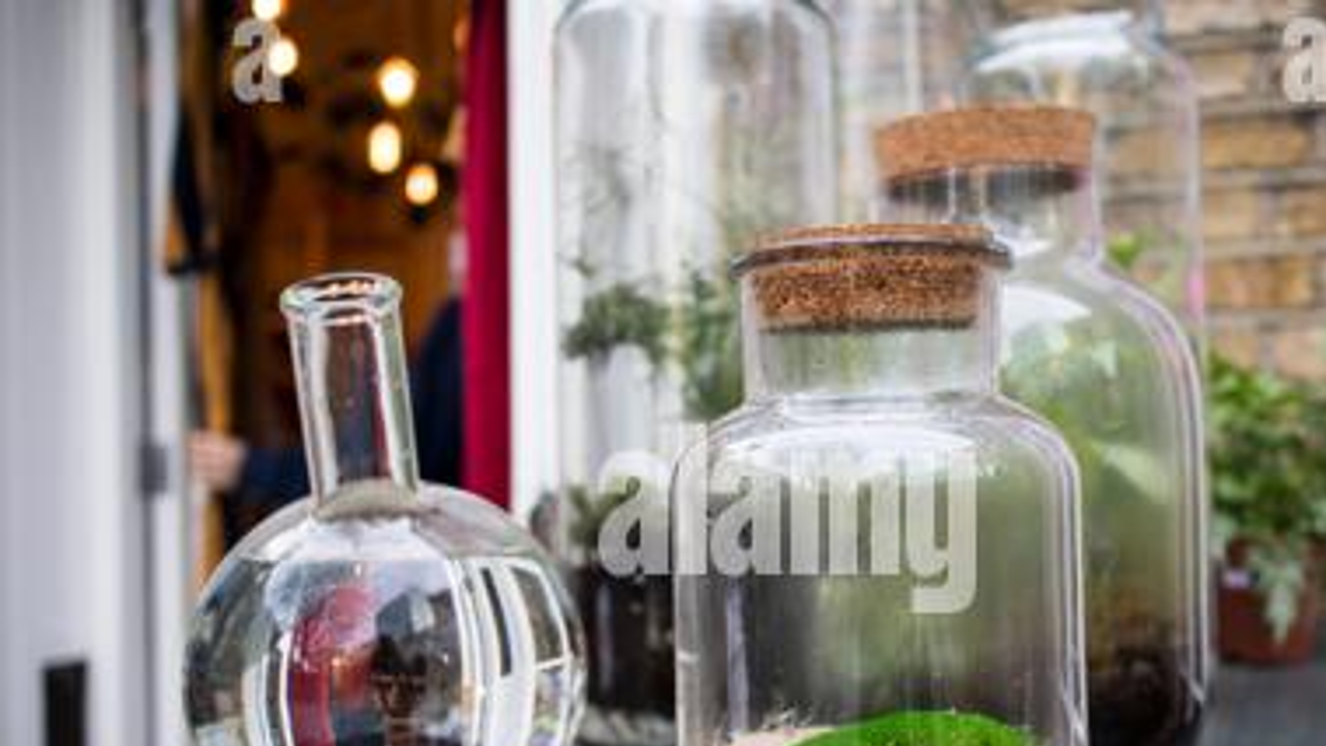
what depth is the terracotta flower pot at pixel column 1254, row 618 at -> The depth is 158.4 cm.
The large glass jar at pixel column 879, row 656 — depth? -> It's 79.6 cm away.
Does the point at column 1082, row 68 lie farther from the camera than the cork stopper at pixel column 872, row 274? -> yes
